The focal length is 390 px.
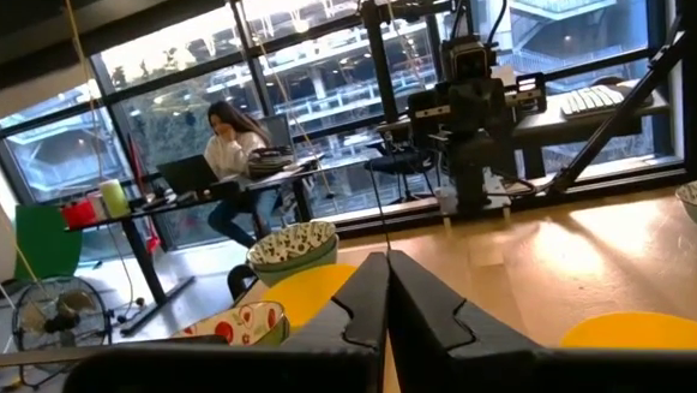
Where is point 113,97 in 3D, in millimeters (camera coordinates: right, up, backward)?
(-2055, 859, -3391)

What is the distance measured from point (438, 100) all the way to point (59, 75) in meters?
3.836

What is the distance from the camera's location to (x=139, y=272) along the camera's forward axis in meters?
3.241

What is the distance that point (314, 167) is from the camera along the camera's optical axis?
7.634 ft

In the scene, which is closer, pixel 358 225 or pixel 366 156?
pixel 358 225

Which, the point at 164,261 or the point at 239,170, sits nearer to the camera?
the point at 239,170

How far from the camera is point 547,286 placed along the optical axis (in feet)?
1.488

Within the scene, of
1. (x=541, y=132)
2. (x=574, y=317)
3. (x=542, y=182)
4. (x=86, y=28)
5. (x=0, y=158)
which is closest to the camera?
(x=574, y=317)

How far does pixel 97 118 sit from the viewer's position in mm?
3399

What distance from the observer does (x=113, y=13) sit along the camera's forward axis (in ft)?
9.944

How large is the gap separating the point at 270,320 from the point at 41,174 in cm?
433.4

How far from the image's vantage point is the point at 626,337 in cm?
30.5

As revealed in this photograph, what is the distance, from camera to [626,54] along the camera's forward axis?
276.6 cm

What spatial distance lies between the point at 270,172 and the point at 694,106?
78.22 inches

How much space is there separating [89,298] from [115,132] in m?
1.745

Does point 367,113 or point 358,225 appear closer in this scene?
point 358,225

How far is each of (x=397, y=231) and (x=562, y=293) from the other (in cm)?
35.5

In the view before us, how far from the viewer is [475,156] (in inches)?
26.48

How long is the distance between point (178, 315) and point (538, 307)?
2.532 metres

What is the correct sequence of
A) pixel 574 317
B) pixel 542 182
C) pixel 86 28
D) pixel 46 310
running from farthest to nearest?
1. pixel 86 28
2. pixel 46 310
3. pixel 542 182
4. pixel 574 317

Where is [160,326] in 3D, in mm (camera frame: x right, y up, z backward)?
(-1178, -811, -2407)

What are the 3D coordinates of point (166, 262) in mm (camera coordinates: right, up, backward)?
(-1674, -607, -3551)

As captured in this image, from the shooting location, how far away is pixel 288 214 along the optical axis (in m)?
2.652
